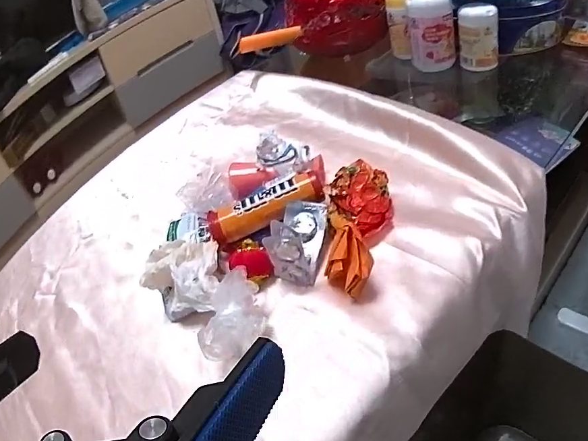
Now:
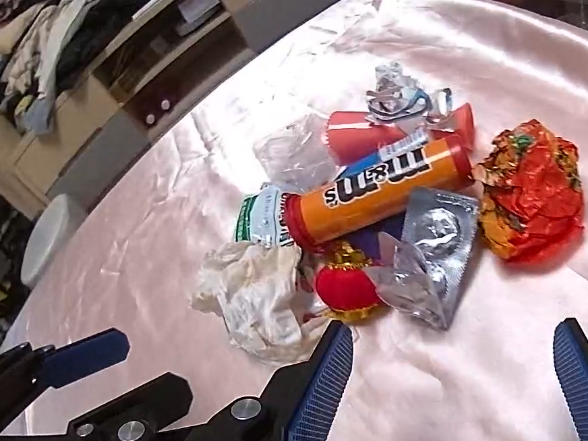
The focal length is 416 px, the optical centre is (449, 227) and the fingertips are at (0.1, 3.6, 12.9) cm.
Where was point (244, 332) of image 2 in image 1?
[188, 284]
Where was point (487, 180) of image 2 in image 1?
[331, 192]
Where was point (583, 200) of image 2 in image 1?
[392, 204]
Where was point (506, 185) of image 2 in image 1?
[342, 194]
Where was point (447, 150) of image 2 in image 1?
[308, 178]
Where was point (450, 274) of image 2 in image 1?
[312, 251]
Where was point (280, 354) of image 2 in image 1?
[210, 298]
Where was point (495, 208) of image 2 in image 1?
[337, 209]
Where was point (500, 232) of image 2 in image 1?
[340, 223]
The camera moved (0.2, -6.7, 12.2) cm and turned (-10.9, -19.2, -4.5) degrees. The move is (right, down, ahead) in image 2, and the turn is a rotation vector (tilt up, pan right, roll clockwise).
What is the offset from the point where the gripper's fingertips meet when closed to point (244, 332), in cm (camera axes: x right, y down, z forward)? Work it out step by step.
Same point in image 1: (188, 284)
Lens distortion: large, but it has little effect on this depth
With the camera's turn undone = (188, 284) rotated by (10.9, 19.2, 4.5) degrees = (354, 189)
Parallax in y = 189 − 332 = -143 px
Pixels from centre = 189 − 227 = -38 px
Depth = (focal length × move down − pixels from centre × move ahead) / parallax = (416 × (-6.7) − (-38) × 12.2) / (-143) = (-2787.2 − (-463.6)) / (-143) = -2323.6 / (-143) = 16.2 cm
Right of the camera ≈ -8.9 cm
Down from the camera ≈ 4.6 cm
From the fingertips = (right, down, depth) − fingertips = (-8.9, 4.6, 16.2) − (0.1, 3.6, 12.9) = (-9.0, 1.0, 3.3) cm
Is that point where the fingertips would close? no
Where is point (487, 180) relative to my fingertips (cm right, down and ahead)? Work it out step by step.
Same point in image 1: (331, 192)
Lens distortion: small
With the camera's turn undone = (331, 192) rotated by (10.9, 19.2, 4.5) degrees = (478, 108)
Parallax in y = 108 − 180 = -72 px
Pixels from centre = 108 − 227 = -119 px
Depth = (focal length × move down − pixels from centre × move ahead) / parallax = (416 × (-6.7) − (-119) × 12.2) / (-72) = (-2787.2 − (-1451.8)) / (-72) = -1335.4 / (-72) = 18.5 cm
Right of the camera = (x − centre x) × depth / focal length = (487 − 449) × 18.5 / 416 = 1.7 cm
Down from the camera = (y − centre y) × depth / focal length = (180 − 227) × 18.5 / 416 = -2.1 cm
From the fingertips = (right, down, depth) − fingertips = (1.7, -2.1, 18.5) − (0.1, 3.6, 12.9) = (1.6, -5.7, 5.6) cm
Is that point where the fingertips would close? no
